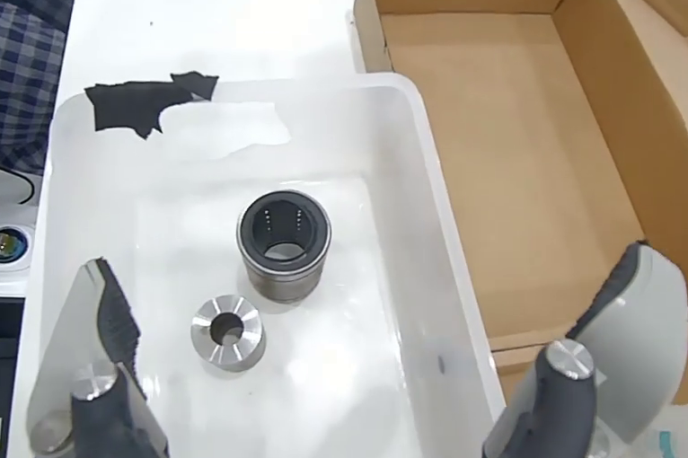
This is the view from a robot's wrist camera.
Could you tell me the width of the dark cylindrical sleeve?
Answer: About 4.7cm, judging by the image.
Compute the depth of the dark cylindrical sleeve in camera coordinates.
Answer: 26.4cm or so.
